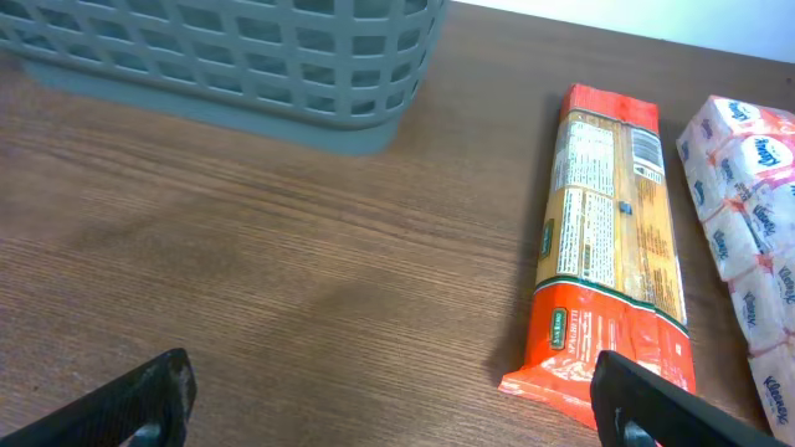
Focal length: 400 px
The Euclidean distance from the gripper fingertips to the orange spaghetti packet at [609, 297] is 169 mm.
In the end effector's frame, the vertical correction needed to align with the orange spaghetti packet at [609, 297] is 56 mm down.
